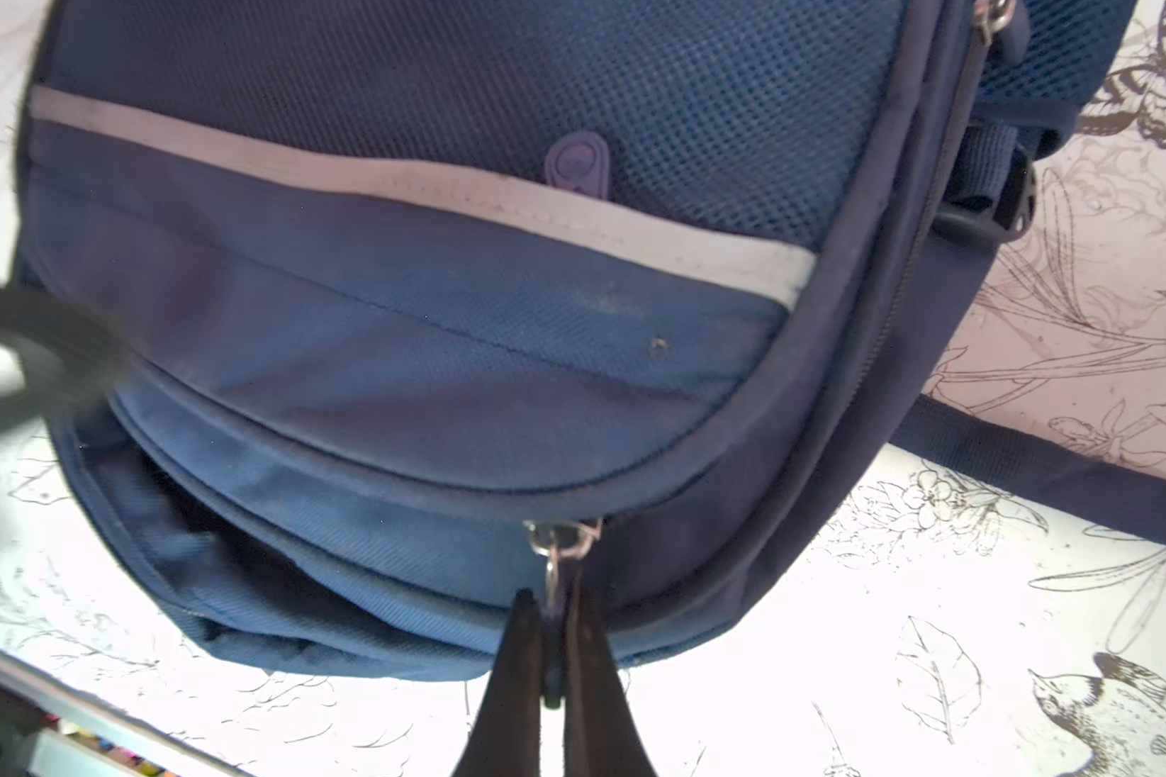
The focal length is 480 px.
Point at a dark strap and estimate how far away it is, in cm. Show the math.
Position in the image: (1083, 494)
Endpoints: (1039, 502), (1058, 446)
Apparent size = √((1058 - 1039)² + (502 - 446)²) = 59 px
Real size ≈ 2.3 cm
Distance from the camera = focal length · real size / apparent size = 480 · 2.3 / 59 = 18.7 cm
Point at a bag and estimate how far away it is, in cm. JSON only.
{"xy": [521, 232], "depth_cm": 8.8}
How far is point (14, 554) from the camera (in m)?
0.245
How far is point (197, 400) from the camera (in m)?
0.106
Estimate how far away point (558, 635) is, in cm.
8.2
